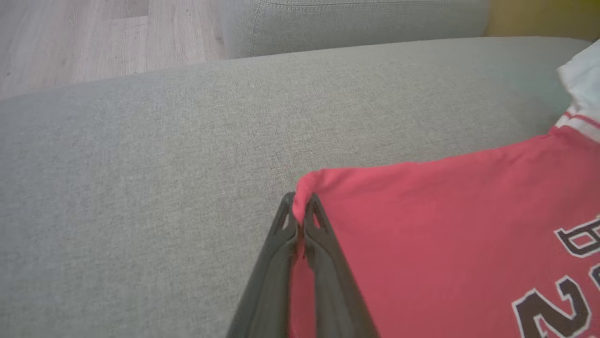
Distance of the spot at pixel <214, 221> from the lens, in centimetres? 16.0 cm
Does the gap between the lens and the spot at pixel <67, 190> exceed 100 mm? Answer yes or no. Yes
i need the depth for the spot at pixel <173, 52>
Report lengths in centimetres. 75.5 cm
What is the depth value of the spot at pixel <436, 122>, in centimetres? 21.6 cm
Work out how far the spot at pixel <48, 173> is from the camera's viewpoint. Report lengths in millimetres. 168 mm
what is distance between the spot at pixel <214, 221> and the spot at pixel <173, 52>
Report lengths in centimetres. 83.4 cm
